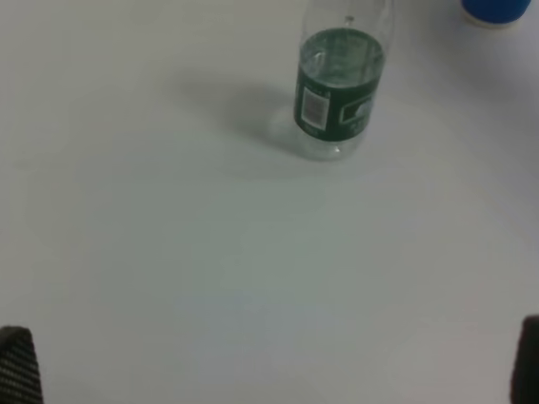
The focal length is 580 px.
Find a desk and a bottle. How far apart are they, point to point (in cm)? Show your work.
Desk: pixel (169, 267), depth: about 38.2 cm
Bottle: pixel (339, 90), depth: about 38.2 cm
Difference across the image: about 16.2 cm
Depth difference = 38.2 - 38.2 = 0.0 cm
Straight-line distance = sqrt(difference across the image^2 + depth difference^2) = sqrt(16.2^2 + 0.0^2) = 16.2 cm
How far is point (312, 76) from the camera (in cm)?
38.4
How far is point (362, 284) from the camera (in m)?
0.376
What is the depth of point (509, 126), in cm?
46.3
